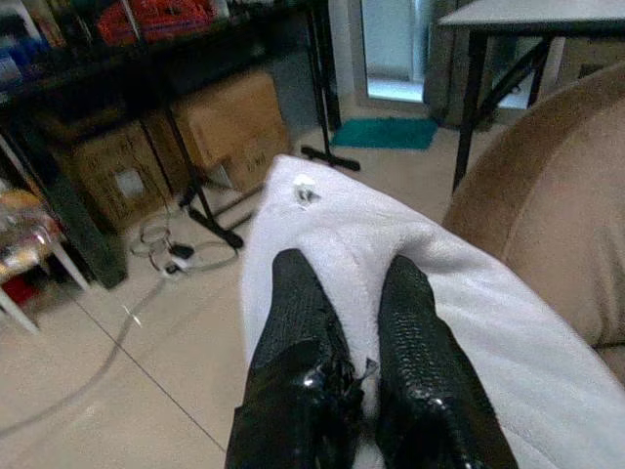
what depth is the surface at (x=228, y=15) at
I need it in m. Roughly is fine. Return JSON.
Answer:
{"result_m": 1.5}
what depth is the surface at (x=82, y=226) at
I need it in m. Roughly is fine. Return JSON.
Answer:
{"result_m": 1.3}
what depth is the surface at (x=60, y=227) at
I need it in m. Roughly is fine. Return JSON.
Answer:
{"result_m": 1.3}
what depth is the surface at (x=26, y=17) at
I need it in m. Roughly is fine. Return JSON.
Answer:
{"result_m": 1.4}
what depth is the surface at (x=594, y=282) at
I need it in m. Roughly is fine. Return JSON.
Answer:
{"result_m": 0.5}
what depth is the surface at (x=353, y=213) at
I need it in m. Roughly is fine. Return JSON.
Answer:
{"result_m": 0.1}
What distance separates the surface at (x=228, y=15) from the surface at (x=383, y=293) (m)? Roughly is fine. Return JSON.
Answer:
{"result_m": 1.6}
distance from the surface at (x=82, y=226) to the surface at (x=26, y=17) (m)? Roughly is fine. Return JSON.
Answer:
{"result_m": 0.7}
